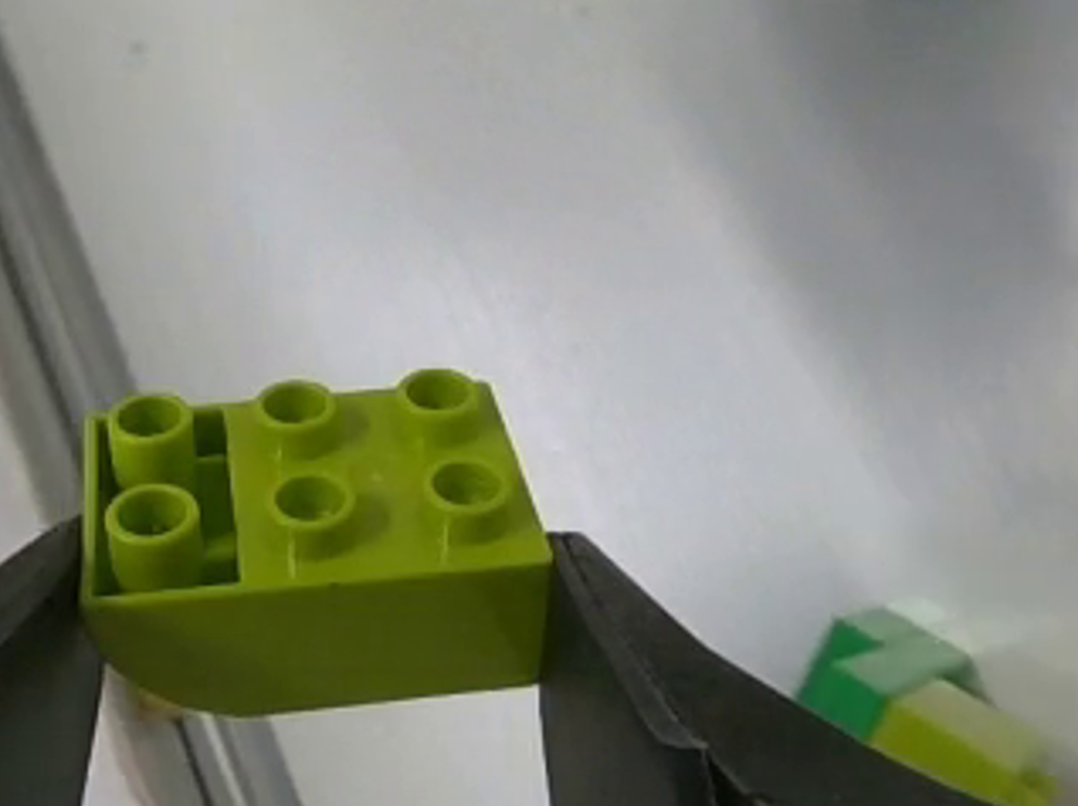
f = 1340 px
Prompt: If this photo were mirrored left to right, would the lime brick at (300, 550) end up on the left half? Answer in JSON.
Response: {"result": "no"}

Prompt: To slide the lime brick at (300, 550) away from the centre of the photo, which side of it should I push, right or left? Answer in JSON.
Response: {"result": "right"}

